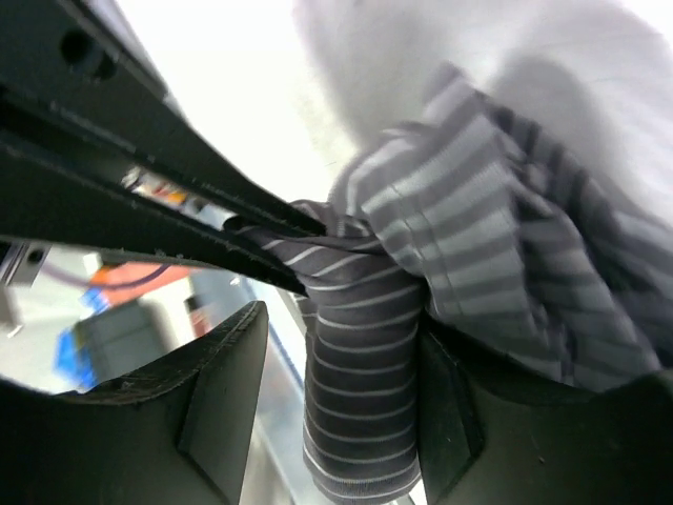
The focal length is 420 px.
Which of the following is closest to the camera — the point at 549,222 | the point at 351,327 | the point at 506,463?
the point at 506,463

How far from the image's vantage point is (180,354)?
0.306 feet

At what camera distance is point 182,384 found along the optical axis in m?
0.074

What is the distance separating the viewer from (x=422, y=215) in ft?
0.281

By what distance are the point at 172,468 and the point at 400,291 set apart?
69mm

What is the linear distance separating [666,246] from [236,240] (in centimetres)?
9.0

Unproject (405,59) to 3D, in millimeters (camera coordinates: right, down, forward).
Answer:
(18, -49, 106)

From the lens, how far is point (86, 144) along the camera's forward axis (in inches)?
3.43

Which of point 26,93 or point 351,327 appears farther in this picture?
point 351,327

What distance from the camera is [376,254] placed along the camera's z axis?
0.365 ft

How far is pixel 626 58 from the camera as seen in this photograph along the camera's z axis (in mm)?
65

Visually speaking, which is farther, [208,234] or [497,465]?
[208,234]

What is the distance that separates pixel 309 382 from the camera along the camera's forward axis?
0.127 meters

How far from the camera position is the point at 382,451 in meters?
0.119

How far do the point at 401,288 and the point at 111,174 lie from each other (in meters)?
0.076

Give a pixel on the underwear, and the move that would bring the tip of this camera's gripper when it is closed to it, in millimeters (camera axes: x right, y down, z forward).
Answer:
(362, 368), offset (11, 14, -34)

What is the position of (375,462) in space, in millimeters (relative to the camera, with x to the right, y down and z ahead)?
(12, 61, 120)

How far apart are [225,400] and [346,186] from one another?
0.186 feet
